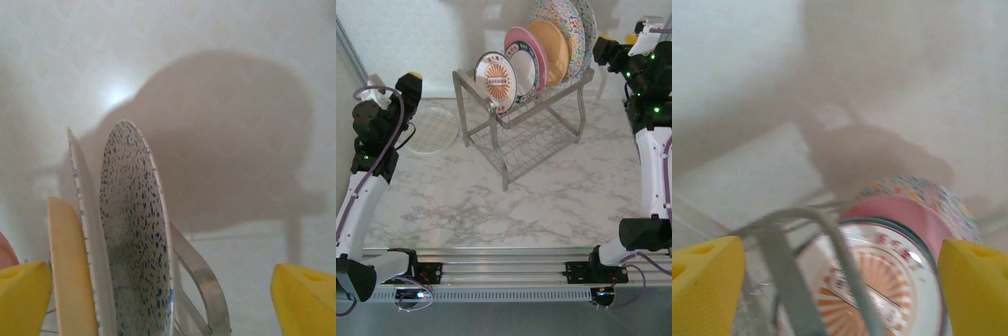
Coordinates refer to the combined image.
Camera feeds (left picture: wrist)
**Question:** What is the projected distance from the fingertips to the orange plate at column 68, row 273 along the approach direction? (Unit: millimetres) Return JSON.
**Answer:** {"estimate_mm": 46}

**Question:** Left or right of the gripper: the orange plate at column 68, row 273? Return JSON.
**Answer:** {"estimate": "left"}

